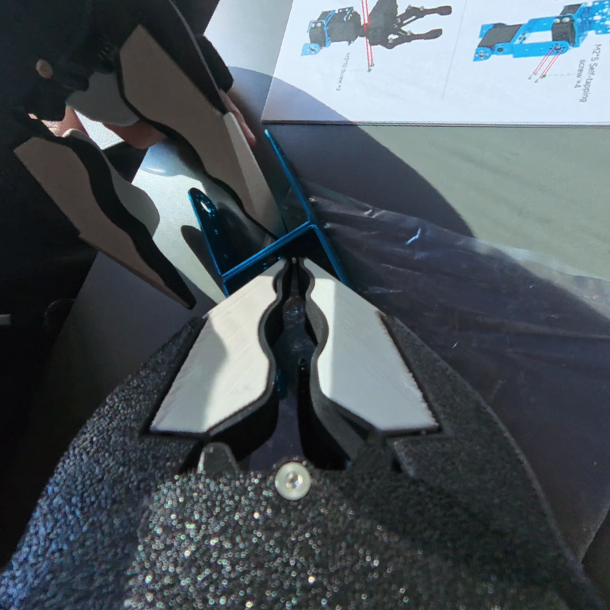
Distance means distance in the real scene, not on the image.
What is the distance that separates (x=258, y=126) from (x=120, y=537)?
198 mm

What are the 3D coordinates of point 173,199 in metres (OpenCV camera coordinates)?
(-0.090, -0.073, 0.197)

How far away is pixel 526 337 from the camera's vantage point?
0.415 feet

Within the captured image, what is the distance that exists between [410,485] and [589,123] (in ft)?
0.532

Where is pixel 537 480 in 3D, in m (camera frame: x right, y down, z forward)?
(0.089, 0.067, 0.122)

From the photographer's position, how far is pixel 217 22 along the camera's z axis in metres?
0.198

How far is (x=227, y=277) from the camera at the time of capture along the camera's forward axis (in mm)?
150

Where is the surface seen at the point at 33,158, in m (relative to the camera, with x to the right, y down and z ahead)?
(-0.117, -0.064, 0.122)

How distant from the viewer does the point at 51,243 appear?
0.226 metres

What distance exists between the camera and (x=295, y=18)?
176mm

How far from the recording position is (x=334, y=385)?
0.243 ft

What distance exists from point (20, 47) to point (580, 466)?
0.849 feet

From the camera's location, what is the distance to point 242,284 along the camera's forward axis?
15.6cm

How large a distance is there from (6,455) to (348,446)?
0.973 ft

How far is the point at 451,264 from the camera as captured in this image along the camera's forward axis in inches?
5.43

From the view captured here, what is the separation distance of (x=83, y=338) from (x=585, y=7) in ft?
1.093

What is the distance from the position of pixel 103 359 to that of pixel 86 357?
1.7 centimetres

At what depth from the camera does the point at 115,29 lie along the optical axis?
103mm
